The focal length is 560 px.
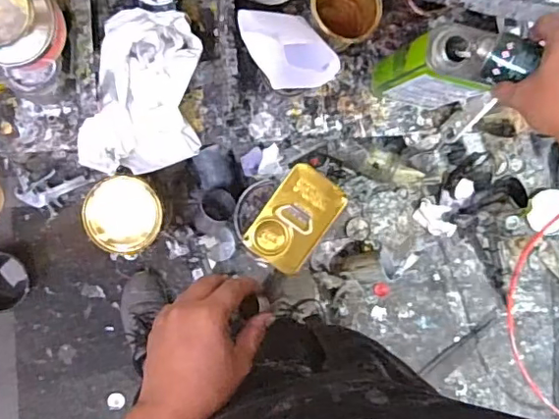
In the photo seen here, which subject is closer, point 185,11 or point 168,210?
point 185,11

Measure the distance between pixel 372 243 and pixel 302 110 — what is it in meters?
0.650

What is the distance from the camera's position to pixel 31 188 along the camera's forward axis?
127.6 cm

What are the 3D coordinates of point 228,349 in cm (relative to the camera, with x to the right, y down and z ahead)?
(-4.3, 11.7, 45.9)

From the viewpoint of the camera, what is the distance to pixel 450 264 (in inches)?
55.32

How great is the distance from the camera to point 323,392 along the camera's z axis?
406 millimetres

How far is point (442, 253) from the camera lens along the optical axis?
1.404 m

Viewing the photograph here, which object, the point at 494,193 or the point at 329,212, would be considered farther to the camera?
the point at 494,193

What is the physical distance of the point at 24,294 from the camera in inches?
49.21

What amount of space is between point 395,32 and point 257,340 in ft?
1.742

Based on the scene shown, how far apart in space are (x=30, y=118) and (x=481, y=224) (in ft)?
3.343

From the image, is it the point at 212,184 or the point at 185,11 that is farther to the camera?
the point at 212,184

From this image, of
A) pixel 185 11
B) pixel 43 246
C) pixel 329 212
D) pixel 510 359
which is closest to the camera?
pixel 185 11

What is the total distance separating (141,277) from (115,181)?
31.8cm

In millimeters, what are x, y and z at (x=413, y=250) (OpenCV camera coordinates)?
(330, 103, 1403)

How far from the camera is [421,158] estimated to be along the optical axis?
4.373ft

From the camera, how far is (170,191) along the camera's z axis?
1.311 metres

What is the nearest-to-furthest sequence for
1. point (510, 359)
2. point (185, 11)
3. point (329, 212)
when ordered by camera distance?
1. point (185, 11)
2. point (329, 212)
3. point (510, 359)

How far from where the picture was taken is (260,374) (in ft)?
1.843

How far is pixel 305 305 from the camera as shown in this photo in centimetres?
131.3

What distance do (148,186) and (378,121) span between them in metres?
0.500

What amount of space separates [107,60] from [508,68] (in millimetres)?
469

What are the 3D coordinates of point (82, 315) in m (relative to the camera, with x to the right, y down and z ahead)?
(-0.474, 0.255, 1.302)
